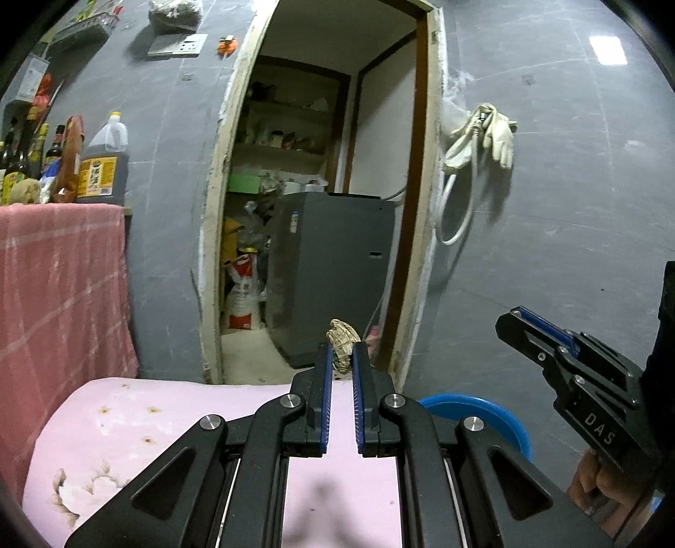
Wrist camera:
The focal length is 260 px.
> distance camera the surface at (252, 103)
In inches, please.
About 60.6 in.
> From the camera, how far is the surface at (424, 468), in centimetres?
About 4.9 cm.
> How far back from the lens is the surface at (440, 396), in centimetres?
About 47.0 cm.
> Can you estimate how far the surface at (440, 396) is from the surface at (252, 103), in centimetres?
About 212.1 cm.
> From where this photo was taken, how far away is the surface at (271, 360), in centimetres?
About 129.1 cm.
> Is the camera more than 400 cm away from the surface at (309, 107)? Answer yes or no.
No.
